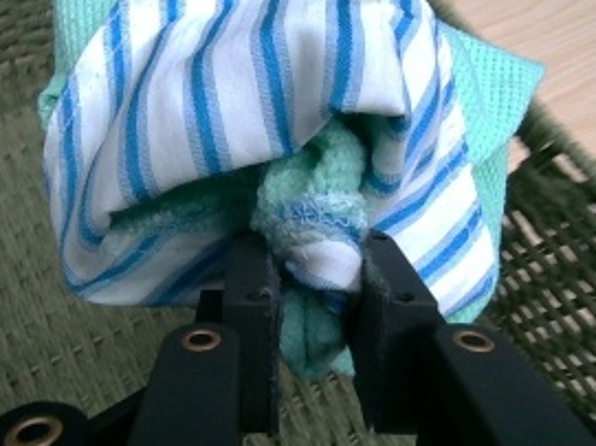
Is the cloth @ <273, 146> less than 14 cm from the camera?
1. No 2. Yes
2
please estimate depth for pixel <271, 29>
1. 5.1 cm 2. 8.4 cm
2
Need depth of pixel <289, 56> from the camera.
1. 15.6 cm 2. 8.3 cm
2
How much distance separates the camera from pixel <289, 179>?
1. 9.2 cm 2. 4.3 cm
1
